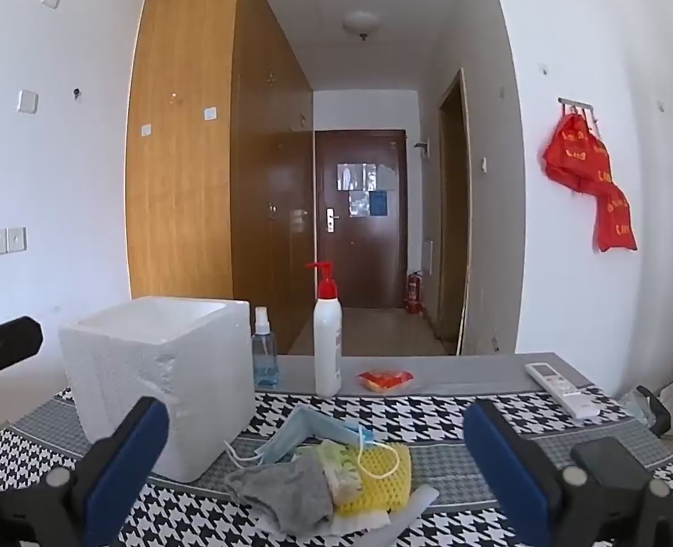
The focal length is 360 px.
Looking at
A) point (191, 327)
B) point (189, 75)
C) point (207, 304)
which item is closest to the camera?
point (191, 327)

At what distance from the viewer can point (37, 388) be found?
37.13 inches

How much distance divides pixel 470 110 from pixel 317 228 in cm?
239.4

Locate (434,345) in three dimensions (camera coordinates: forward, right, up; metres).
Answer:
(2.845, 0.813, -0.588)

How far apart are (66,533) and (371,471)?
1.075 feet

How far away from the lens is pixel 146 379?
0.937 feet

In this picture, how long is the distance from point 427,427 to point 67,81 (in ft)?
5.664

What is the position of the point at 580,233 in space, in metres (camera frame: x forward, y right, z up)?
(1.299, 1.078, 0.194)

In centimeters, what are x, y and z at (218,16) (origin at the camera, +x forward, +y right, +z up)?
(138.8, -56.5, 131.9)

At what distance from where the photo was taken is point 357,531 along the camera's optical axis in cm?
25.2

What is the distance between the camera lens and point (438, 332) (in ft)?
9.871

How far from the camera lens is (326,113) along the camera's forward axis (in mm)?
3852

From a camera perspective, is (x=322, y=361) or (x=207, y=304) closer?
(x=207, y=304)

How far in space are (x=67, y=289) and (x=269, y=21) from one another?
2.057 meters

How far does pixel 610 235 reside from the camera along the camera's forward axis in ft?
3.968

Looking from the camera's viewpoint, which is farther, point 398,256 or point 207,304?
point 398,256

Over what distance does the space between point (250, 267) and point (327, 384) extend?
1398mm

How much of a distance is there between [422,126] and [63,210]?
11.598 ft

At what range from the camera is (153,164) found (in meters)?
1.527

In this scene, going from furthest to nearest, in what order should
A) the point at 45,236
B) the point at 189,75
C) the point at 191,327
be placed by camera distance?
the point at 189,75, the point at 45,236, the point at 191,327

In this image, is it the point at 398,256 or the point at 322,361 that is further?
the point at 398,256

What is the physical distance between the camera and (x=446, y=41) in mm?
2248

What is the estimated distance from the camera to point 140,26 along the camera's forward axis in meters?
1.413
